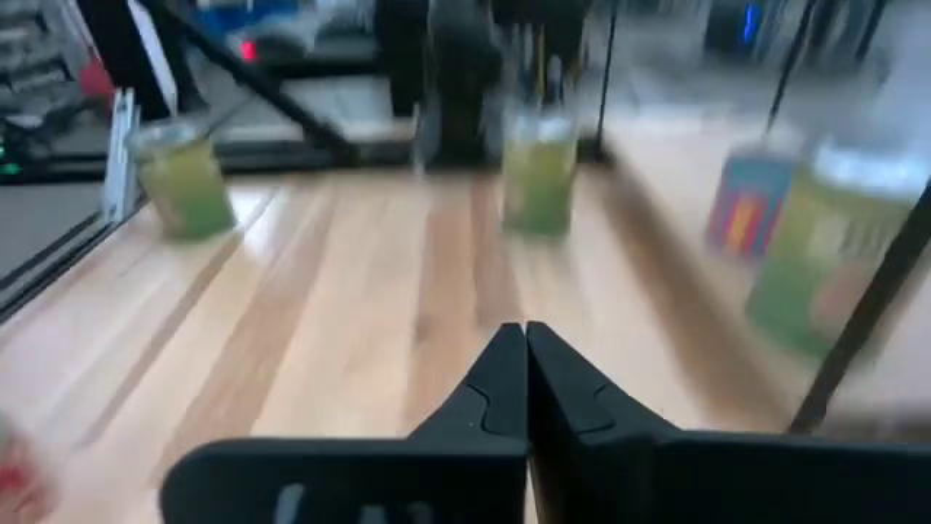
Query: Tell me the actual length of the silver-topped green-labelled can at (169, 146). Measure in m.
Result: 0.109 meters.
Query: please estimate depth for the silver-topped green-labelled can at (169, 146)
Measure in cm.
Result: 40.5 centimeters.
